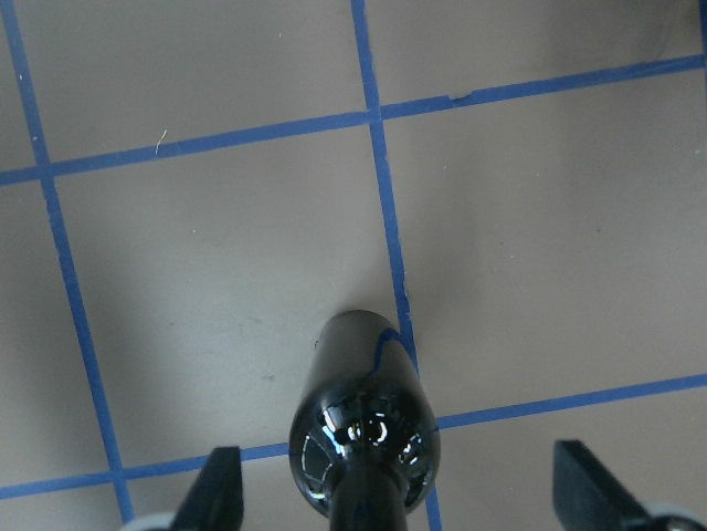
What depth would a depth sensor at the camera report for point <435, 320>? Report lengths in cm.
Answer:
38.7
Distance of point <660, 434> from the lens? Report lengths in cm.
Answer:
40.2
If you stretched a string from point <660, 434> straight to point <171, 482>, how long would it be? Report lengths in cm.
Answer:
38.8
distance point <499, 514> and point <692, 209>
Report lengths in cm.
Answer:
27.9
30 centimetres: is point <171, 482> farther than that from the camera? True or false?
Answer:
True
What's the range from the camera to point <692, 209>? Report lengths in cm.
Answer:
37.8
